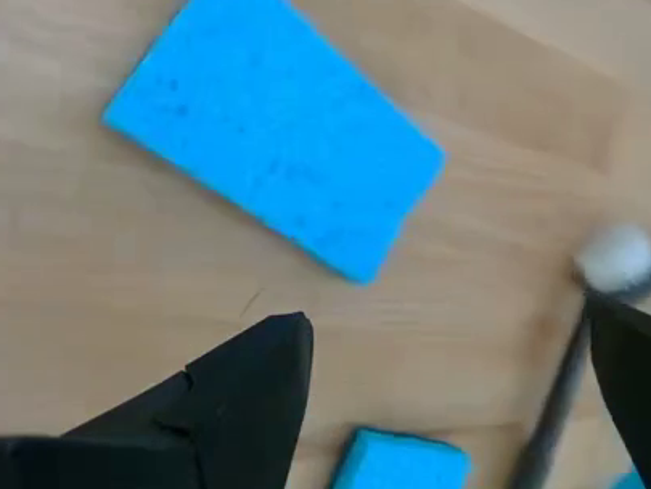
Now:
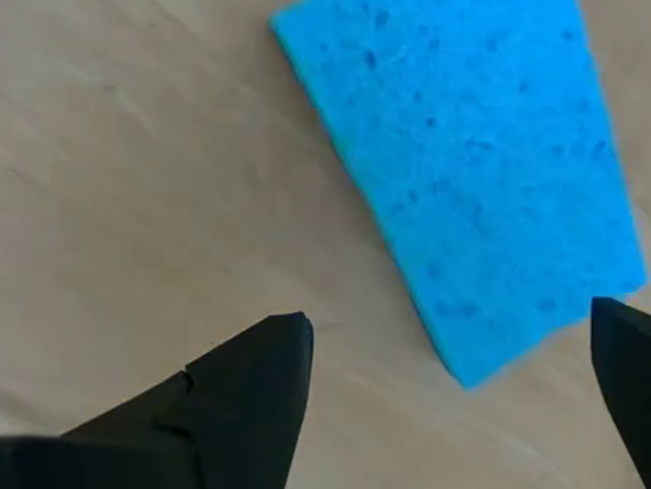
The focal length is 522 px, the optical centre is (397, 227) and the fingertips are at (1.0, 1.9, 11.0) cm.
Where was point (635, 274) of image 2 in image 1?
[436, 158]
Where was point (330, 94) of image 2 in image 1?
[163, 143]
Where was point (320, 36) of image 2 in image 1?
[141, 112]
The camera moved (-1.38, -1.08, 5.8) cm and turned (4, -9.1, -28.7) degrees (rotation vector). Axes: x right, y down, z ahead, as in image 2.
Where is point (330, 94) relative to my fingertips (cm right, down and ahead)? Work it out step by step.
Match in image 1: (163, 143)
Lens distortion: small
Corrected for the turn = (163, 143) rotated by (-4, 9.1, 28.7) degrees = (311, 106)
Disparity in x = 311 - 330 = -19 px
Pixels from centre = 311 - 397 = -86 px
Depth = (focal length · move right - pixels from centre · move ahead) / disparity = (522 · (-1.38) - (-86) · 5.8) / (-19) = (-720.36 - (-498.8)) / (-19) = -221.56 / (-19) = 11.7 cm
Right of the camera = (x - centre x) · depth / focal length = (330 - 397) · 11.7 / 522 = -1.5 cm
Down from the camera = (y - centre y) · depth / focal length = (94 - 227) · 11.7 / 522 = -3.0 cm
Offset = (right, down, depth) - fingertips = (-1.5, -3.0, 11.7) - (1.0, 1.9, 11.0) = (-2.5, -4.9, 0.7) cm
Between the fingers? no
